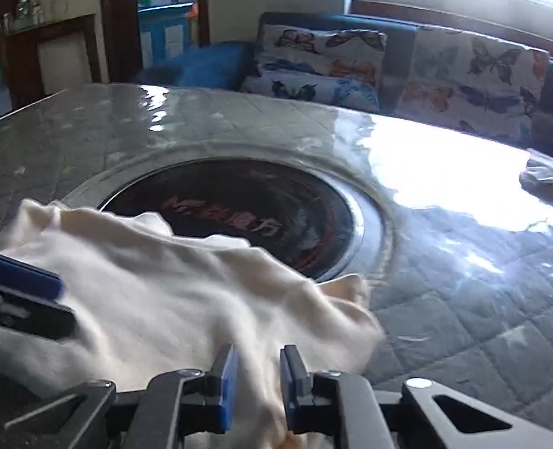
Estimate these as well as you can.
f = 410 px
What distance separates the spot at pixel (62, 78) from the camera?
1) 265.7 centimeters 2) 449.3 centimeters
1
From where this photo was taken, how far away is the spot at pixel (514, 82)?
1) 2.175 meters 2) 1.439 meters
2
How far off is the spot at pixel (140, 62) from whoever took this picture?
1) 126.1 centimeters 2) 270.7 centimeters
2
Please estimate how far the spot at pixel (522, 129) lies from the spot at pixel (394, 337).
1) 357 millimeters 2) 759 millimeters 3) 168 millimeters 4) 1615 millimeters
4
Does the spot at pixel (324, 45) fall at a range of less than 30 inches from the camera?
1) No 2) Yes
1
